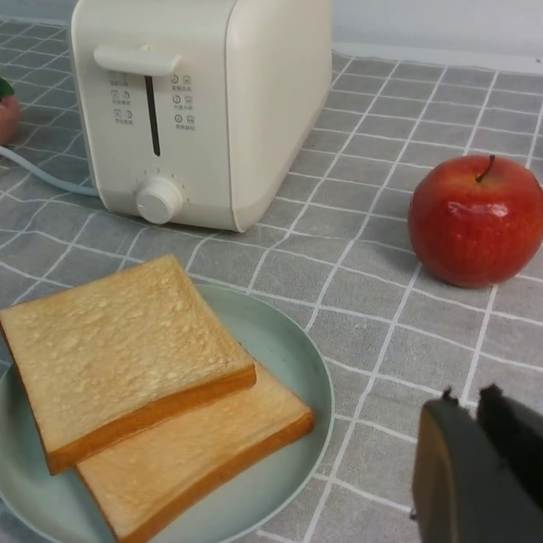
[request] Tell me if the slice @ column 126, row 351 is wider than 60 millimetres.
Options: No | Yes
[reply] Yes
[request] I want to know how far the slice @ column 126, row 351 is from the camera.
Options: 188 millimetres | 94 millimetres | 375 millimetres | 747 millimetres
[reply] 375 millimetres
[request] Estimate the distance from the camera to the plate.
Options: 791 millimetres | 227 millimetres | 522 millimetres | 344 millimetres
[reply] 344 millimetres
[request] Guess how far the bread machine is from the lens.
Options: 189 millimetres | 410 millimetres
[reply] 410 millimetres
